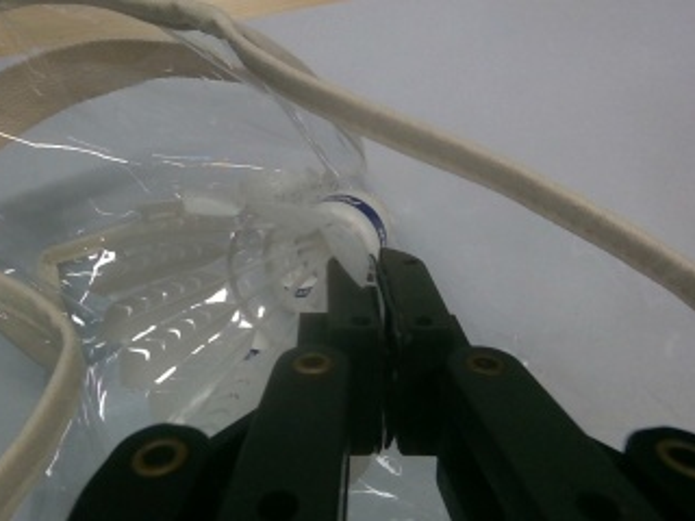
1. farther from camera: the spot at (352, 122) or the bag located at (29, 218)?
I think the bag located at (29, 218).
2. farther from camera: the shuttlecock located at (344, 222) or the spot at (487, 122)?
I think the spot at (487, 122).
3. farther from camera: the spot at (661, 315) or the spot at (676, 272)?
I think the spot at (661, 315).
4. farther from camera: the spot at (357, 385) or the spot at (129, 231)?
I think the spot at (129, 231).
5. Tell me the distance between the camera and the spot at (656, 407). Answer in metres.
It's 0.340 meters away.
